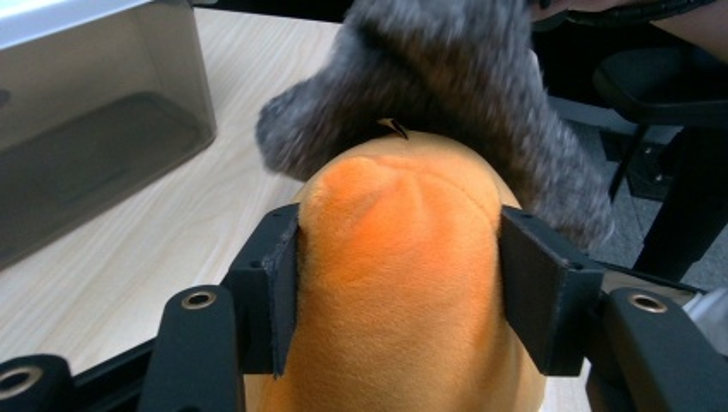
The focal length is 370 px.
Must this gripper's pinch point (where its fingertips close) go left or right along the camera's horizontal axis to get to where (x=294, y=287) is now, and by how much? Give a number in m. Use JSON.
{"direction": "left", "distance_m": 0.026}

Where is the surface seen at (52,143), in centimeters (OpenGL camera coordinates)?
(-22.3, 4.5, -26.4)

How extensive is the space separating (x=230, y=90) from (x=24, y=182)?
17.6cm

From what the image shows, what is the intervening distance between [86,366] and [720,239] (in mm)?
1481

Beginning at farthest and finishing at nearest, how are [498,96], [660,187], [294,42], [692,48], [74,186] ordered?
[660,187], [294,42], [692,48], [74,186], [498,96]

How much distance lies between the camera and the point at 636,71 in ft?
1.03

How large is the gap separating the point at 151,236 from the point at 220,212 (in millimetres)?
46

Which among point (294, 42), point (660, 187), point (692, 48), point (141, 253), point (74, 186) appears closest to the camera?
point (141, 253)

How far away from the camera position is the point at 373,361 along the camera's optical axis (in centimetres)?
7.9

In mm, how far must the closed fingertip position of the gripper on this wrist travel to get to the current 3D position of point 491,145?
51

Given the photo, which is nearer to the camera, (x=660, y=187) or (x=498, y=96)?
(x=498, y=96)

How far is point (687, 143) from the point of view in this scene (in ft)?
1.24

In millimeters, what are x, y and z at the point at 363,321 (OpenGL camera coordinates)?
(0, -25, -81)

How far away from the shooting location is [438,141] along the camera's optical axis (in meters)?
0.12

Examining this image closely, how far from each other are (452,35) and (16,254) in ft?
0.92

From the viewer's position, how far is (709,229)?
1.353 ft

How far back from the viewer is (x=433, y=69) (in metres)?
0.12

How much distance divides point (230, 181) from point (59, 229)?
0.11 m

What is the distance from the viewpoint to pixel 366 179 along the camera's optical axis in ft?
0.29

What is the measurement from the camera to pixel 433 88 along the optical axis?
0.406 ft

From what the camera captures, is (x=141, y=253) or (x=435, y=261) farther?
(x=141, y=253)

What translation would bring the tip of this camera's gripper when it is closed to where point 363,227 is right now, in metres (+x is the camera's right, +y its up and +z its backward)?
(-0.010, 0.003, 0.027)

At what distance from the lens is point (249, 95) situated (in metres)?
0.35

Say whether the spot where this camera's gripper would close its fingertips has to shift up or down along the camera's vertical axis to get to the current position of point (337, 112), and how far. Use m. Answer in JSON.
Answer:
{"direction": "up", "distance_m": 0.041}

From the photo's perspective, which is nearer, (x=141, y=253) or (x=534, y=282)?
(x=534, y=282)

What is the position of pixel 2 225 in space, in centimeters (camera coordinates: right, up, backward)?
(-23.3, -1.3, -23.8)

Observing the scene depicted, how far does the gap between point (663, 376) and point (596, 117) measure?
1547 mm
